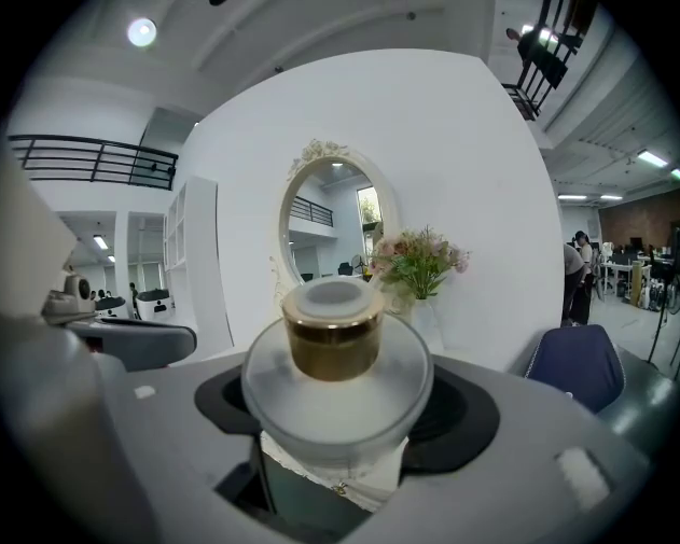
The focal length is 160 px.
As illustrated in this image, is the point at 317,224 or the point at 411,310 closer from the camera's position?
the point at 411,310

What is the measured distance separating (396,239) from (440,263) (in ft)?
0.417

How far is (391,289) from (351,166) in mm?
462

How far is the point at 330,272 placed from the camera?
2.119ft

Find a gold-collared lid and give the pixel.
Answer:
(334, 332)

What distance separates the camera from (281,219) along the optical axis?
68.6 cm

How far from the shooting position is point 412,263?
358 millimetres

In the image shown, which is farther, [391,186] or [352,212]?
[352,212]

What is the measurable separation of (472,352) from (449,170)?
0.606 m

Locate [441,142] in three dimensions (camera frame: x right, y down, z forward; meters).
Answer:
(0.335, -0.431, 0.401)

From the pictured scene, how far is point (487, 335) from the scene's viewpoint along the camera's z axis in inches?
15.99

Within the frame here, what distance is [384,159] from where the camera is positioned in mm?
487

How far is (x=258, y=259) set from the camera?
813mm

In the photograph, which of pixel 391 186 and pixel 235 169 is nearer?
pixel 391 186

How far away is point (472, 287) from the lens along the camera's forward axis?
0.424m

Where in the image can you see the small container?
(334, 402)

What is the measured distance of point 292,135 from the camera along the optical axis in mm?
638

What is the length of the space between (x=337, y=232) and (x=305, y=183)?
274 millimetres

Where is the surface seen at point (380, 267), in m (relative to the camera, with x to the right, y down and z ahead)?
(0.103, -0.011, 0.402)
